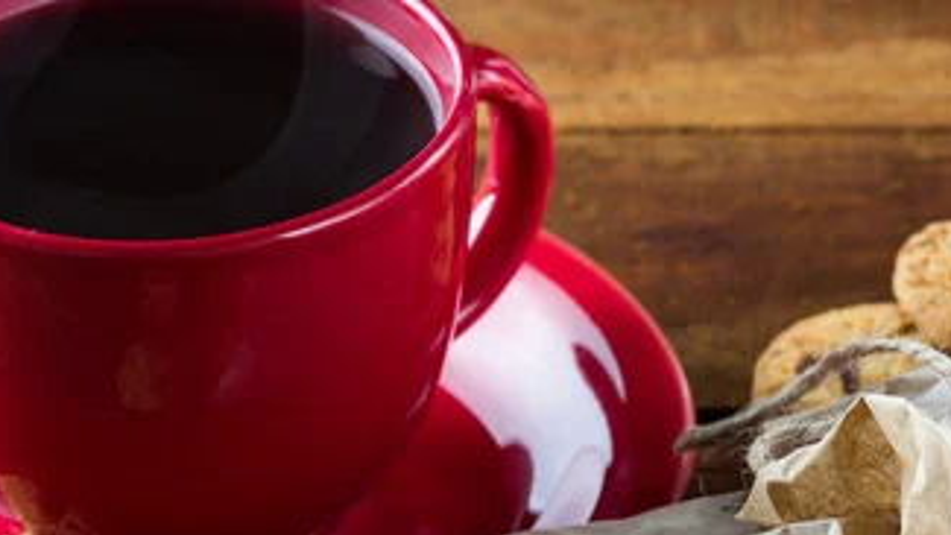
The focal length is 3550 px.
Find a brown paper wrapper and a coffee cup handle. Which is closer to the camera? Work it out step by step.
Brown paper wrapper: pixel (794, 533), depth ≈ 49.9 cm
Coffee cup handle: pixel (504, 182), depth ≈ 56.2 cm
Compare the depths: 49.9 < 56.2
Closer: brown paper wrapper
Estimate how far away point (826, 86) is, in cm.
68.6
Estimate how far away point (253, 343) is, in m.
0.504
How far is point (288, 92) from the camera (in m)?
0.532
